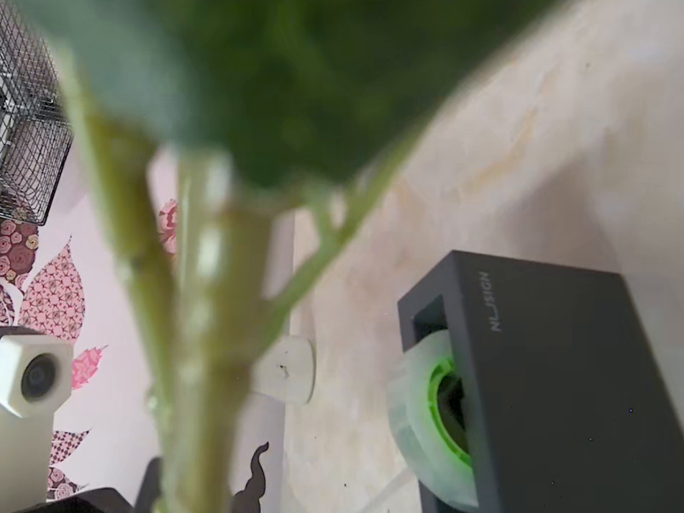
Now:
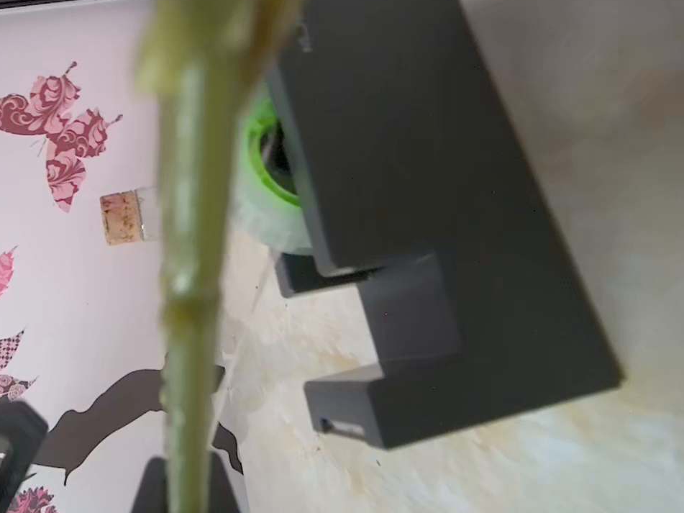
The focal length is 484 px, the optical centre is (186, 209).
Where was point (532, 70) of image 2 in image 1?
out of view
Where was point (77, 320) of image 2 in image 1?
[139, 438]
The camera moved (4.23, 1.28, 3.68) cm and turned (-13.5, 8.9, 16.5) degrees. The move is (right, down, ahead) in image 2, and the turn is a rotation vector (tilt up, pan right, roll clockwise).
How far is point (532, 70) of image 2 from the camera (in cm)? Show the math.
Same point in image 1: out of view, so can't triangulate
Estimated depth ≈ 12.0 cm
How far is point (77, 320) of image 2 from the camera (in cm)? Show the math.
Same point in image 1: (139, 438)
Lens distortion: small, but non-square pixels can throw off triangulation
Estimated depth ≈ 63.5 cm
